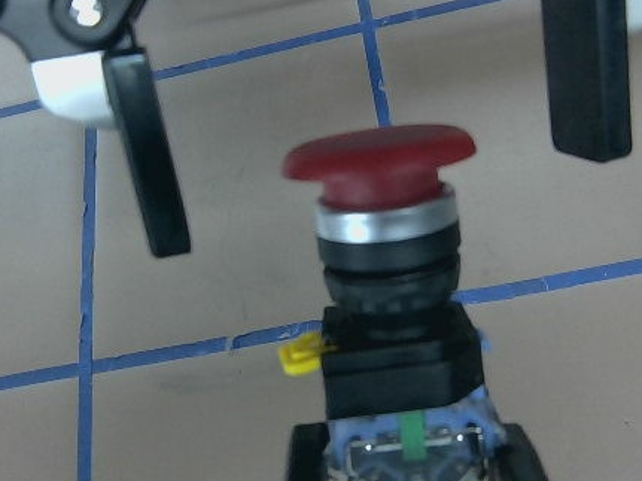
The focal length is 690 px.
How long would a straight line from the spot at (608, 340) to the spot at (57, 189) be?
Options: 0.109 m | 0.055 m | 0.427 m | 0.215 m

0.427 m

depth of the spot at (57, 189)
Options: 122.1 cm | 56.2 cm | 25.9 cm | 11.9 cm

56.2 cm

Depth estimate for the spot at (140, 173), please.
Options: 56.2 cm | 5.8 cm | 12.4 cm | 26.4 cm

12.4 cm

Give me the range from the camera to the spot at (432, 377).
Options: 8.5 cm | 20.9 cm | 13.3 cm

13.3 cm

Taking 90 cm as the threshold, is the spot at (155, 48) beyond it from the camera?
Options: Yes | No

No

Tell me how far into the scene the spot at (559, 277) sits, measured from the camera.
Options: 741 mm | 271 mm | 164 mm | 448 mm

448 mm

